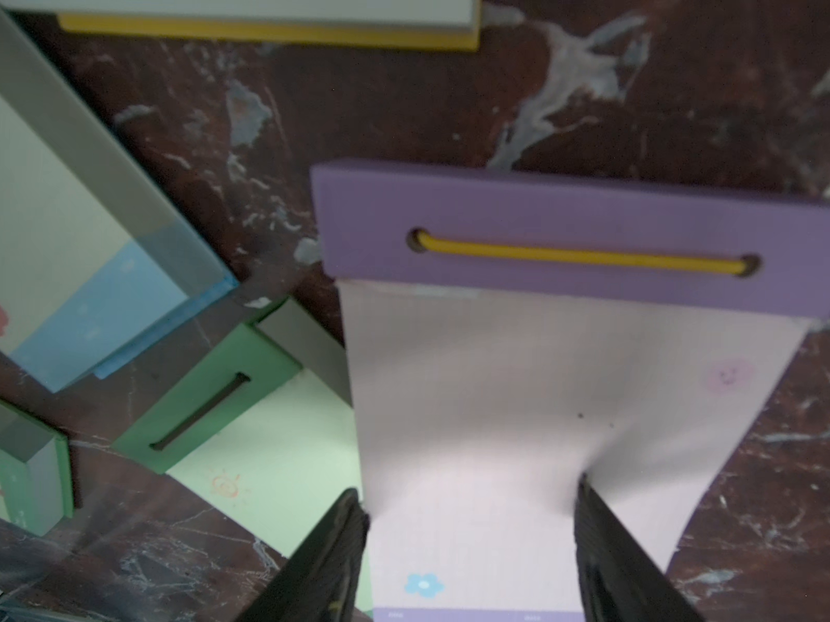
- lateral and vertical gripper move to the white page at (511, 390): 1cm to the right, 4cm up
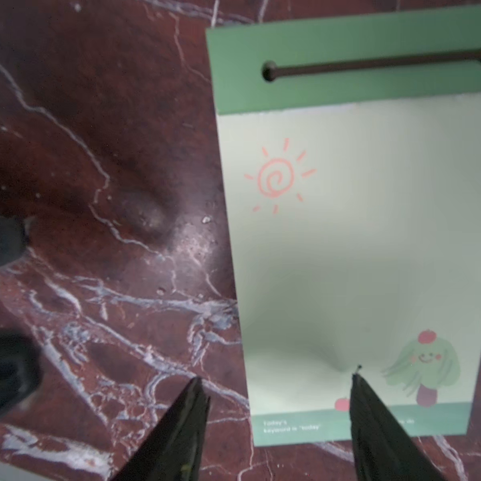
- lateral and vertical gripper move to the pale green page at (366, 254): 3cm to the right, 4cm up
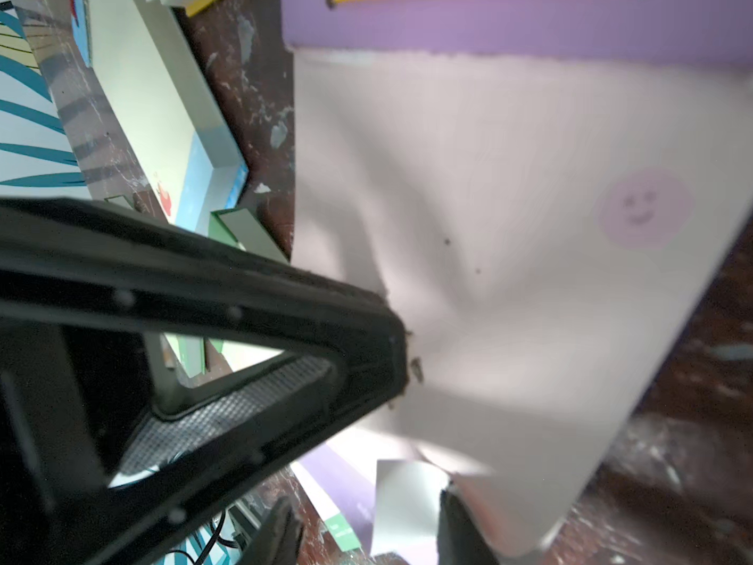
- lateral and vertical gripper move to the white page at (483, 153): 2cm to the right, 8cm up
